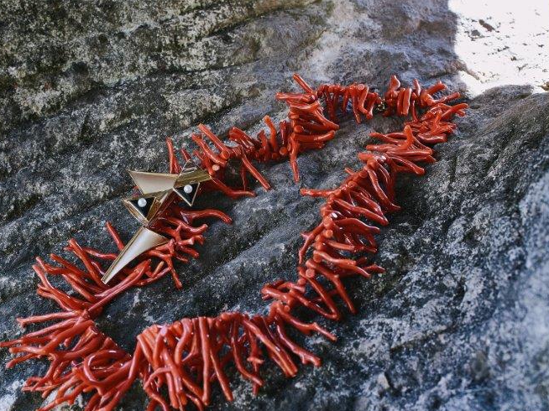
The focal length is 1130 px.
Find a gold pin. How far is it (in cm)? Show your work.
Pixel: (151, 210)
Edges: (102, 282), (186, 169)
Size in pixels = √((186 - 102)² + (282 - 169)²) = 141 px
Actual size ≈ 6.3 cm
Distance from the camera = focal length · actual size / size in pixels = 1130 · 6.3 / 141 = 50.5 cm
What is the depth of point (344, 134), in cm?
54.3
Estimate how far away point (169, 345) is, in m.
0.44
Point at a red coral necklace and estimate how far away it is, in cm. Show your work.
Pixel: (175, 240)
Edges: (37, 410), (443, 88)
Size in pixels = √((443 - 37)² + (410 - 88)²) = 518 px
Actual size ≈ 21.8 cm
Distance from the camera = focal length · actual size / size in pixels = 1130 · 21.8 / 518 = 47.6 cm
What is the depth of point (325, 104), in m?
0.55
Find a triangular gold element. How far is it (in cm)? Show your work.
Pixel: (133, 251)
Edges: (102, 278), (156, 233)
Size in pixels = √((156 - 102)² + (278 - 233)²) = 70 px
Actual size ≈ 3.1 cm
Distance from the camera = focal length · actual size / size in pixels = 1130 · 3.1 / 70 = 50.0 cm
